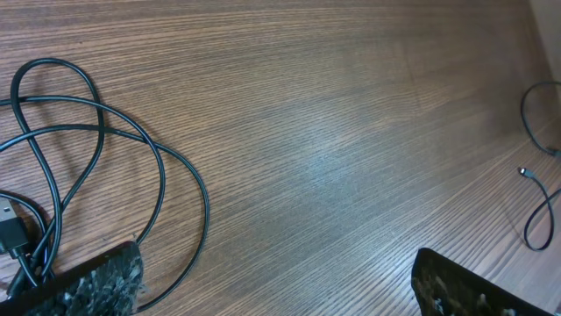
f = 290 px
required lateral move for the plug @ [14, 240] = left
